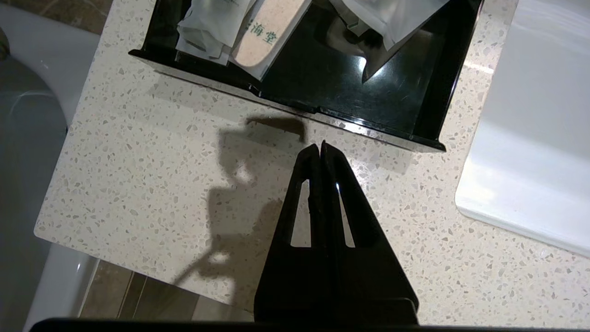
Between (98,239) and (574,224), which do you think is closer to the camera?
(98,239)

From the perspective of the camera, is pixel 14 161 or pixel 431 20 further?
pixel 14 161

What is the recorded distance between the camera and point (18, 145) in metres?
0.54

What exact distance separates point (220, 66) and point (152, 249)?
6.20 inches

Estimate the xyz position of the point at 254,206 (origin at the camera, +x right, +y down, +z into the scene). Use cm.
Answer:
(-3.3, 2.9, 24.3)

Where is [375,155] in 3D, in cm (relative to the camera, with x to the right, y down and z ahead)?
(6.4, -1.2, 24.0)

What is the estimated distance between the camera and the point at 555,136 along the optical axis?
1.245 feet

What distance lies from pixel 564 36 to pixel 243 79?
41.4 cm

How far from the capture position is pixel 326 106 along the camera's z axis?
0.23m

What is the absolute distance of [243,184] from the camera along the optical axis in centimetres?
24.3

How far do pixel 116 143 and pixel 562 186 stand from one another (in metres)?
0.50

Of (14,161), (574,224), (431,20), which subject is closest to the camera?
(431,20)

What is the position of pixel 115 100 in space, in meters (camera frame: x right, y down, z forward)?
(-0.148, -0.058, 0.246)

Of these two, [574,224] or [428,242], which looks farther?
[574,224]

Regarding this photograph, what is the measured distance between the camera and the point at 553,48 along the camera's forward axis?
0.38 metres

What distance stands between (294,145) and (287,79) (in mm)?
52

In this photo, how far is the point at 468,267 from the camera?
0.777 ft

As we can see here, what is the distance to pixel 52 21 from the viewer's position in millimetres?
492

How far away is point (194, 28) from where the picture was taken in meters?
0.20

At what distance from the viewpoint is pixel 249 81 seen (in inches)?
9.14

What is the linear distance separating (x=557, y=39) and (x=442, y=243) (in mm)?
336

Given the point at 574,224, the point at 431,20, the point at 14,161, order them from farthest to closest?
the point at 14,161 → the point at 574,224 → the point at 431,20

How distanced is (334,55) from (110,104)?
0.19 metres
